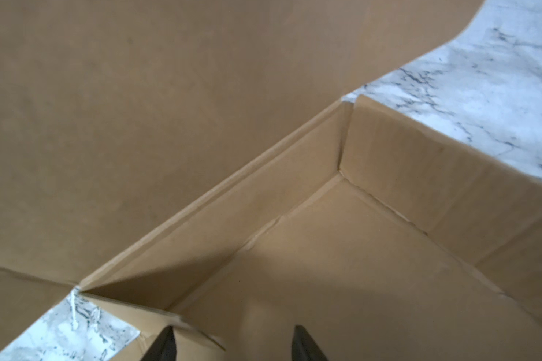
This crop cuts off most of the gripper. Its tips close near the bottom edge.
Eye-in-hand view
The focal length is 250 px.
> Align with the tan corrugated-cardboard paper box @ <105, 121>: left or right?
left
